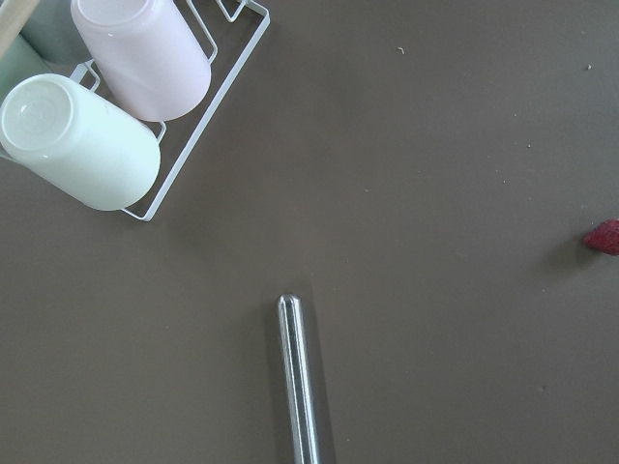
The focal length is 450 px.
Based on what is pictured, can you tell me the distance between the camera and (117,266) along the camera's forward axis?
41.7 cm

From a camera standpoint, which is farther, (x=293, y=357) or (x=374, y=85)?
(x=374, y=85)

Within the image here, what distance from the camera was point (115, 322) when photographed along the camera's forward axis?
16.23 inches

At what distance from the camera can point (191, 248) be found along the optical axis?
1.368ft

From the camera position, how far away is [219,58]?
431 millimetres

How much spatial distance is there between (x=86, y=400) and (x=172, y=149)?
243 millimetres

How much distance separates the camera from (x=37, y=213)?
0.423m

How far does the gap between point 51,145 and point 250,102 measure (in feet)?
0.673

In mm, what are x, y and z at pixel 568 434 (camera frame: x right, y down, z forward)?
(227, 176, 393)

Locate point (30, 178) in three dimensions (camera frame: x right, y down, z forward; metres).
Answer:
(-0.266, -0.054, 0.426)

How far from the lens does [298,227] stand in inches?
16.38

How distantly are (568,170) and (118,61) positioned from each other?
385 millimetres

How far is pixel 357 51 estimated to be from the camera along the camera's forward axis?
16.90 inches

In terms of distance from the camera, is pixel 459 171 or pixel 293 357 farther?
pixel 459 171

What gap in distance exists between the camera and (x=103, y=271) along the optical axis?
0.417m

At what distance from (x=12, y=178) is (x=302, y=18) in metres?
0.316

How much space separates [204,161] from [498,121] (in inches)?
10.94

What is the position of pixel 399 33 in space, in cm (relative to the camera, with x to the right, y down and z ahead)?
(8.6, -19.3, 43.0)

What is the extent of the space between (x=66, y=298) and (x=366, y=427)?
298 millimetres

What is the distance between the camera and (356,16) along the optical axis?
0.432 m
